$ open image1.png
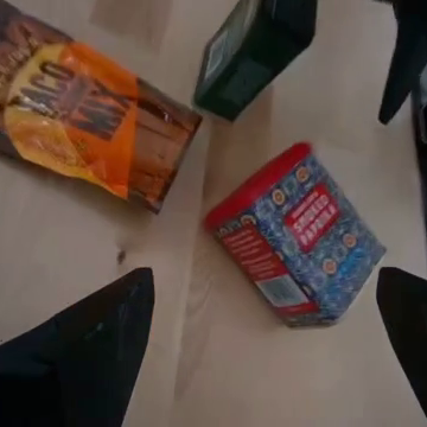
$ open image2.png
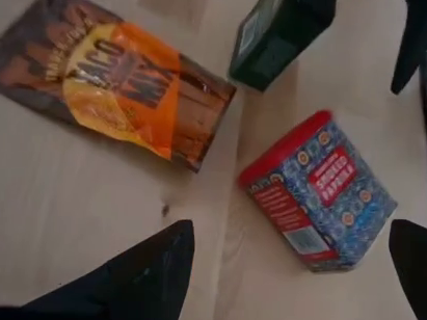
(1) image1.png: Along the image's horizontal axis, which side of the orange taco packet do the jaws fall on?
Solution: right
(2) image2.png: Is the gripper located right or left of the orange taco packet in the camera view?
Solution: right
